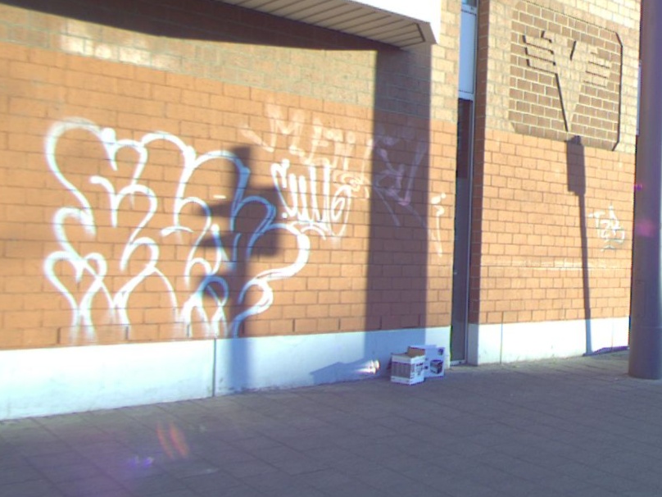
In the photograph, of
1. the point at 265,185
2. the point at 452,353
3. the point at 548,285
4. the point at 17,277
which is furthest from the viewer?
the point at 548,285

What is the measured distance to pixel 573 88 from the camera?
9.80 meters

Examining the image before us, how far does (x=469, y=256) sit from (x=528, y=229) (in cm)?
86

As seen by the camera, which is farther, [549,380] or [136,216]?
[549,380]

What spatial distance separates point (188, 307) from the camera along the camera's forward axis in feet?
23.5

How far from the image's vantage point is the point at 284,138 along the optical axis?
7.62 meters

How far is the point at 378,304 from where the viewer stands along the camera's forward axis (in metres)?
8.24

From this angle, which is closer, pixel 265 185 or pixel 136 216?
pixel 136 216

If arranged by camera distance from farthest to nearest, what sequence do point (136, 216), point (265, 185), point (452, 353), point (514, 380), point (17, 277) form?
point (452, 353)
point (514, 380)
point (265, 185)
point (136, 216)
point (17, 277)

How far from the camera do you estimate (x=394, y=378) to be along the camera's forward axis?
26.4ft

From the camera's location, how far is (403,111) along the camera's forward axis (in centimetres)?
835

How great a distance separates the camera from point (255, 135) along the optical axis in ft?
24.5

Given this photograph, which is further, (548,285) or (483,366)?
(548,285)

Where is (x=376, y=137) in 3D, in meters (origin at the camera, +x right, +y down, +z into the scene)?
(0.46, -1.07, 8.20)

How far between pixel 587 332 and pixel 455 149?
3.11m

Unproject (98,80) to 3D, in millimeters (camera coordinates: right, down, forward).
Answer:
(-1749, -1242, 6749)

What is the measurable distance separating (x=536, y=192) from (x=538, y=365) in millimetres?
1990

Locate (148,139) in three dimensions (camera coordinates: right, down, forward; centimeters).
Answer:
(-143, -84, 694)

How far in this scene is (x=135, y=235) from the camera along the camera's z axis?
272 inches

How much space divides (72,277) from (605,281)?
6.56 meters

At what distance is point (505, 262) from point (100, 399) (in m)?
4.60

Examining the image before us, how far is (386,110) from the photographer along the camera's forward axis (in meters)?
8.22

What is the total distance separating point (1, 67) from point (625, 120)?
24.3 ft
